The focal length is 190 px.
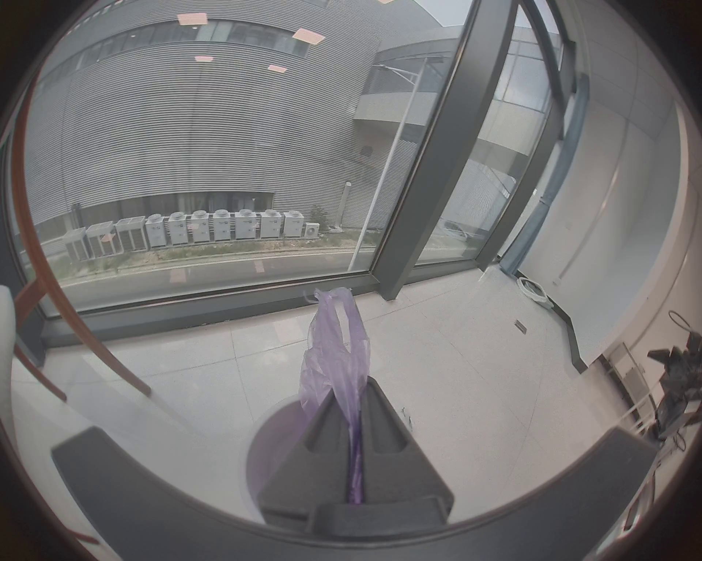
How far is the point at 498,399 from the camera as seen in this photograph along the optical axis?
569 mm

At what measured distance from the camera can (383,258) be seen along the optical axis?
83.6 centimetres

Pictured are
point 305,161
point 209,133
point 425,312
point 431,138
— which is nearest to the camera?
point 209,133

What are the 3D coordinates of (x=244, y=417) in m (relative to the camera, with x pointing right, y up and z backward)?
(-0.252, -0.323, -0.351)

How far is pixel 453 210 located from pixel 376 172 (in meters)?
0.641

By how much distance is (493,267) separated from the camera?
6.477 ft

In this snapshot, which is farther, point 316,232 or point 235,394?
point 316,232

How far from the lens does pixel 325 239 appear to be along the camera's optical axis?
0.676 m

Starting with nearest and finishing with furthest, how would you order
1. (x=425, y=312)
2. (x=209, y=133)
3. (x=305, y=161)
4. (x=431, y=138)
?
(x=209, y=133) < (x=305, y=161) < (x=431, y=138) < (x=425, y=312)

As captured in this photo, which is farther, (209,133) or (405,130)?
(405,130)

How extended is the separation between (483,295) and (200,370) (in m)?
1.656

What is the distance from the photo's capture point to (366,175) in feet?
1.914

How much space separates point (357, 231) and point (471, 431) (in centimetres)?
82.6

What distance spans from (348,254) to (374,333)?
1.091ft

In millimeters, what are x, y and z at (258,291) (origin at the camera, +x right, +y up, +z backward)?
(-314, -37, -607)

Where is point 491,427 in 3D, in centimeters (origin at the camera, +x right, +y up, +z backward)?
(49.8, -51.9, -46.3)

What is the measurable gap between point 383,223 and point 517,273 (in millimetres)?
2532

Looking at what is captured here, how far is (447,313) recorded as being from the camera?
926 millimetres

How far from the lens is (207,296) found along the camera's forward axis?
0.519 meters

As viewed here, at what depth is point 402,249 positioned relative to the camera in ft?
2.446

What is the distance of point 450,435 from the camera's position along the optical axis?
43.3cm

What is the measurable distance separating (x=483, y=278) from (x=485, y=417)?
4.614 feet

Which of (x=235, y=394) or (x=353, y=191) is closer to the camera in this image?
(x=235, y=394)
